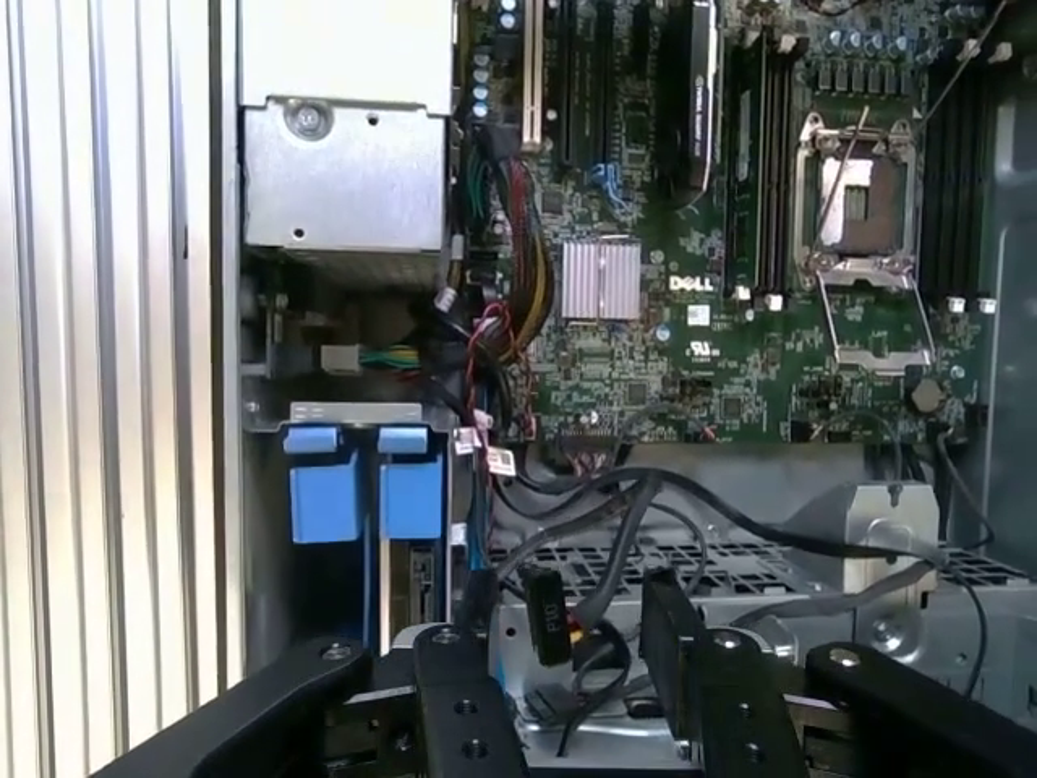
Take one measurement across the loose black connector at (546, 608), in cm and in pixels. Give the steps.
True span ≈ 2.6 cm
Edges: (540, 568), (556, 665)
Span in the image = sqrt((556 - 540)^2 + (665 - 568)^2) = 98 px
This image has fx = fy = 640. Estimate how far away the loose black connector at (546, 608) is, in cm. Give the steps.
Depth = focal length * true span / span in the image = 640 * 2.6 / 98 = 17.0 cm
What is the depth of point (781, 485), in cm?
39.7
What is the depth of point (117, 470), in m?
0.354
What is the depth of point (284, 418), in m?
0.228
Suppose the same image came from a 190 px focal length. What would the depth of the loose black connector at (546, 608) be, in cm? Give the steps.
Depth = focal length * true span / span in the image = 190 * 2.6 / 98 = 5.0 cm
